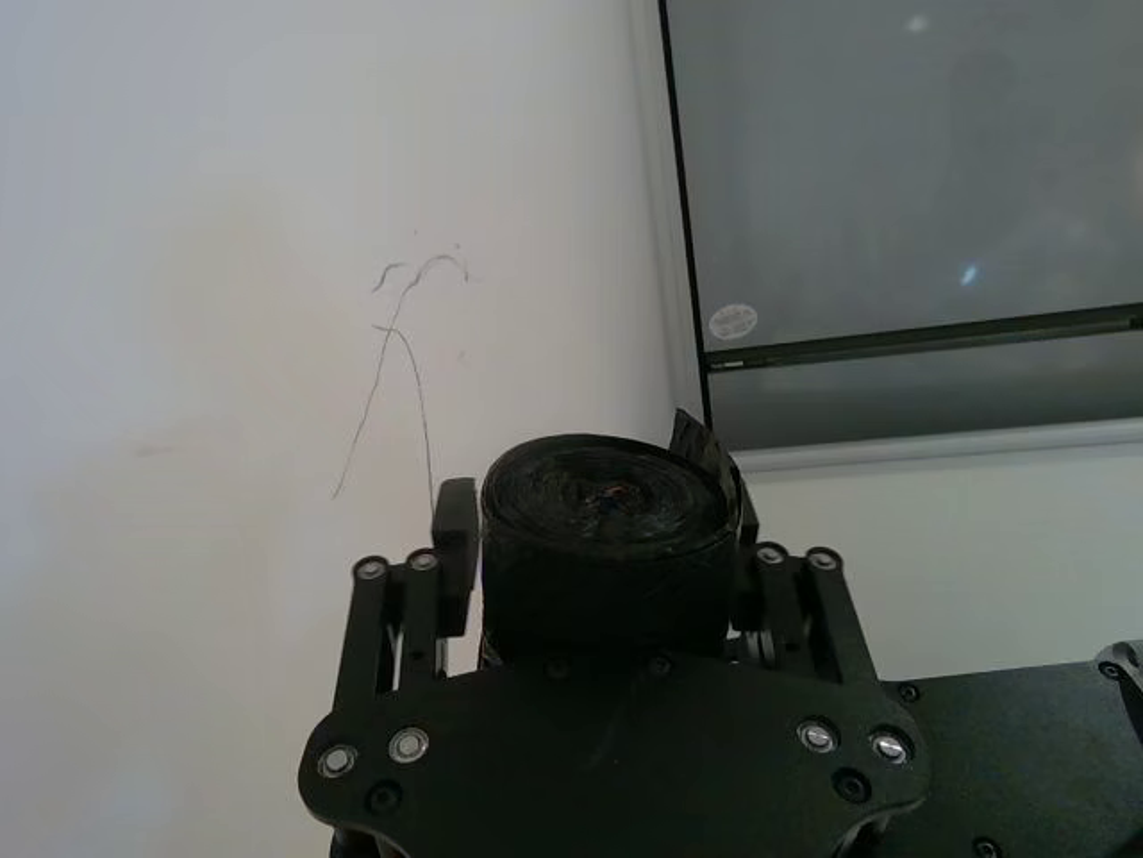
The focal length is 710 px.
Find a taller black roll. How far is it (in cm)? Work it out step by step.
Position in the image: (609, 531)
Opposite edges: (484, 549), (735, 542)
Apparent size = sqrt((735 - 484)^2 + (549 - 542)^2) = 251 px
Physical size ≈ 5.1 cm
Depth = focal length * physical size / apparent size = 710 * 5.1 / 251 = 14.4 cm
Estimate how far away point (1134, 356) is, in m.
0.937
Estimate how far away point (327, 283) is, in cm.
30.0
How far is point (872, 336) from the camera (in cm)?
98.2
